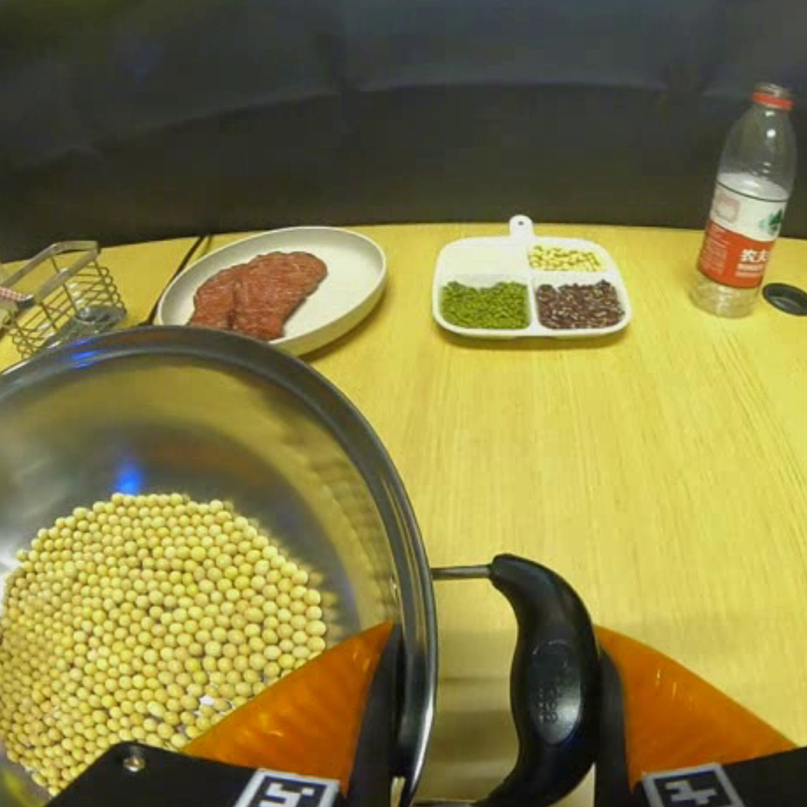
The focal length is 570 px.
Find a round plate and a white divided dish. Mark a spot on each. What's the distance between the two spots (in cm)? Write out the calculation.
Round plate: at (368, 269), depth ≈ 47.8 cm
White divided dish: at (484, 261), depth ≈ 48.6 cm
Difference in the image plane ≈ 10.2 cm
Depth difference = 48.6 - 47.8 = 0.8 cm
Straight-line distance = √(difference in the image plane² + depth difference²) = √(10.2² + 0.8²) = 10.2 cm
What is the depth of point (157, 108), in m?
0.461
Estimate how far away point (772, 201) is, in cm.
36.6
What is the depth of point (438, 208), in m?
0.553
